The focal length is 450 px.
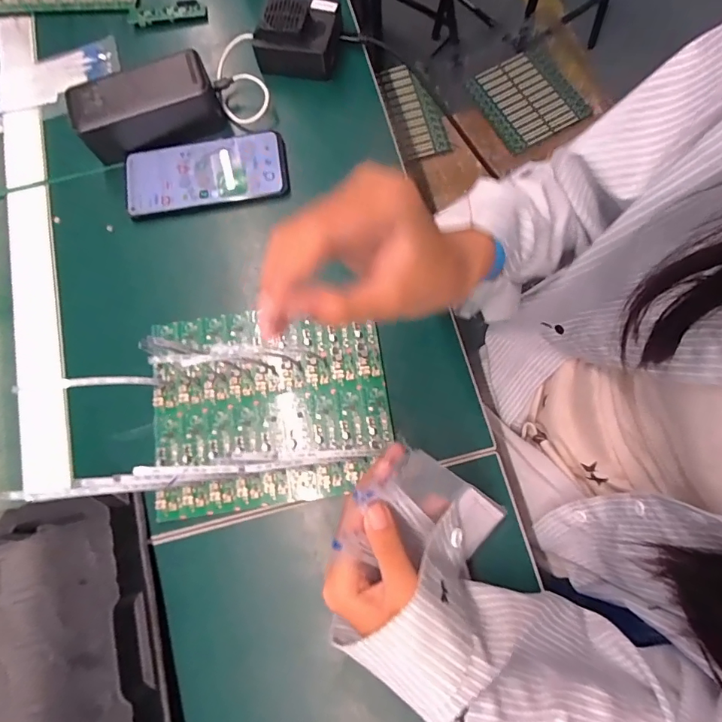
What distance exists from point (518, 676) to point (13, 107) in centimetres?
68.9

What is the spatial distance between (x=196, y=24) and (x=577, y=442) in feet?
1.972

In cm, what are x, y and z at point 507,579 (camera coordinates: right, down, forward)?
(11.0, 16.4, 33.5)

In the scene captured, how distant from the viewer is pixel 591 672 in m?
0.309

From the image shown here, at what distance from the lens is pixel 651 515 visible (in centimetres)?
34.6

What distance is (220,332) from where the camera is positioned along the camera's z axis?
1.302 ft

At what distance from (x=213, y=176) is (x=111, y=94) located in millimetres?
111

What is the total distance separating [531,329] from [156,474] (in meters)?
0.373

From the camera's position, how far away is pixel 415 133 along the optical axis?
84.1 centimetres

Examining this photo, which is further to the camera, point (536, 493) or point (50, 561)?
point (536, 493)

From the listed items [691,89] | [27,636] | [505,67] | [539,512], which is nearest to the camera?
[691,89]

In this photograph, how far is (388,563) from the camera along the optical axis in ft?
0.821

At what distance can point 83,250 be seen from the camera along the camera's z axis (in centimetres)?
42.8

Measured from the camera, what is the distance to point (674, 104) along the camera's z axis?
0.862 ft

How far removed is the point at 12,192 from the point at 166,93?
7.56 inches

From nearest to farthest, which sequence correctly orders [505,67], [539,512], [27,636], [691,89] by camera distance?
[691,89] → [27,636] → [539,512] → [505,67]

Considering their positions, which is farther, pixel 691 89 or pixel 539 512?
pixel 539 512

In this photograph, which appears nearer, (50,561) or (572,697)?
(572,697)

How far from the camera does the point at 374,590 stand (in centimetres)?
25.6

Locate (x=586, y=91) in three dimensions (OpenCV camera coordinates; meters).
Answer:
(0.420, -0.503, 0.833)

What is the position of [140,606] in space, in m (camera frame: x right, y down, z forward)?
(-0.165, 0.184, 0.334)

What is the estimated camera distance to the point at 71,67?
47.5 centimetres

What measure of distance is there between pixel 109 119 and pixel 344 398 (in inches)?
13.00
